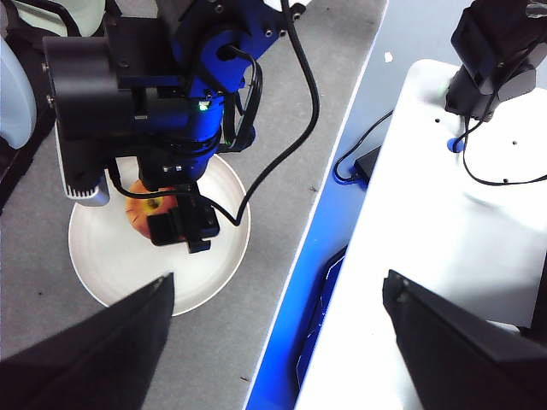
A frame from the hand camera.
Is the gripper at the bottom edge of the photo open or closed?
It is open, with its two dark fingers spread apart.

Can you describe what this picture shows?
A black robot arm reaches over a round white plate holding a red and yellow fruit on a grey surface, with a white surface and another dark robot part to the right.

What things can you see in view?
I can see a black robot arm, a white plate, a red and yellow fruit, black cables, a grey surface and a white surface.

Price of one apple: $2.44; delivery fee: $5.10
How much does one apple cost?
One apple costs $2.44.

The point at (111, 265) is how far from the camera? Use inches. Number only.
17.0

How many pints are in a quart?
Two pints.

